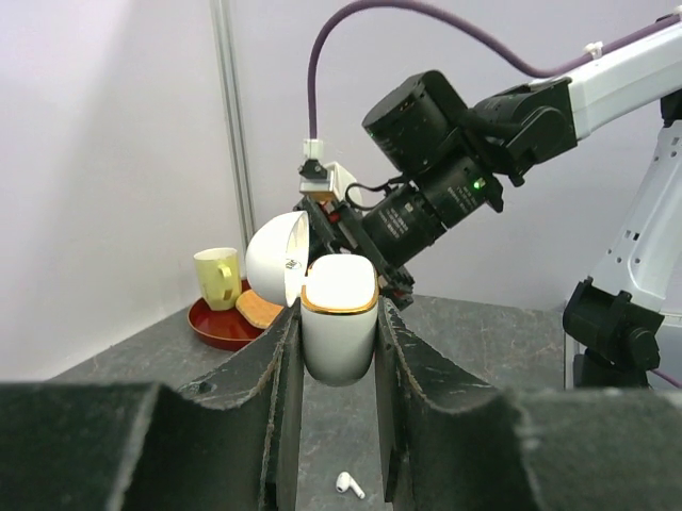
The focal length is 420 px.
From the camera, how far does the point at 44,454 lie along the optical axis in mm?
31

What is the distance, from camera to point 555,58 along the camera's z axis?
66.9cm

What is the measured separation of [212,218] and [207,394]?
0.94 metres

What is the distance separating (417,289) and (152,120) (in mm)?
628

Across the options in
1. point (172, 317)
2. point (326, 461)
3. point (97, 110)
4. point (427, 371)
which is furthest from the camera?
point (172, 317)

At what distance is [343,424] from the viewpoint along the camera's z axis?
506 millimetres

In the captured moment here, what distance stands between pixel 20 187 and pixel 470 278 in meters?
0.78

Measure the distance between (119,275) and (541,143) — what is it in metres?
0.73

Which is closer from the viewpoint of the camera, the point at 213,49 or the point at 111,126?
the point at 111,126

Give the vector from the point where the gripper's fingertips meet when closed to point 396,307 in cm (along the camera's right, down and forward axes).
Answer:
(4.8, 2.8, 23.9)

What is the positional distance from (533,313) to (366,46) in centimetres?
59.2

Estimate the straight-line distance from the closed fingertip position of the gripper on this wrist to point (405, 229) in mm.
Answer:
212

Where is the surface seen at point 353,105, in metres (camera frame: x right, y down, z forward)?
(0.013, -0.308, 0.850)

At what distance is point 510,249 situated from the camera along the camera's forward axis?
796 millimetres

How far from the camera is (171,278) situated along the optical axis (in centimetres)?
87.4

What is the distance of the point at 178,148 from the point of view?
0.86 m

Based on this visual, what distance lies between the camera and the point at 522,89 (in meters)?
0.36

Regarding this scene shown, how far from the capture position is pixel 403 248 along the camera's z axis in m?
0.36

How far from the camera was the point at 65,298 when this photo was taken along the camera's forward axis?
26.96 inches

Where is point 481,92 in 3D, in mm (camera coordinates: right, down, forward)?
(238, -294, 740)

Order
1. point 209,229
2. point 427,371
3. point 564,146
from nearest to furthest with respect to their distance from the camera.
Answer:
point 427,371 < point 564,146 < point 209,229

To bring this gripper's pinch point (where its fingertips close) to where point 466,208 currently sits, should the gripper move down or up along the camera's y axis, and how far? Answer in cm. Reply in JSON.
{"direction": "up", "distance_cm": 5.9}

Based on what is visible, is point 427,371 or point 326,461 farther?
point 326,461

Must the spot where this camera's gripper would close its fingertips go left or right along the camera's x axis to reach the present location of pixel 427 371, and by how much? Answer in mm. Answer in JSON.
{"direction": "right", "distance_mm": 18}

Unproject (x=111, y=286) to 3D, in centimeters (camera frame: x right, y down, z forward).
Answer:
(-42.9, 5.4, 75.5)

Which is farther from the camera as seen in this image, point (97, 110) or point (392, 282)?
point (97, 110)

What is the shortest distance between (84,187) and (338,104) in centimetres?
49.6
